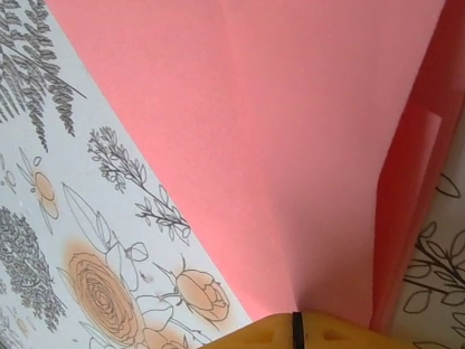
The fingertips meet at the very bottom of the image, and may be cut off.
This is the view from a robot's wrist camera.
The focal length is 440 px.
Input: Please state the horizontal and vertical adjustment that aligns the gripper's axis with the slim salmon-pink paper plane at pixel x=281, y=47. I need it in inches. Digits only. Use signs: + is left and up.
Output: (+0.1, +2.3)
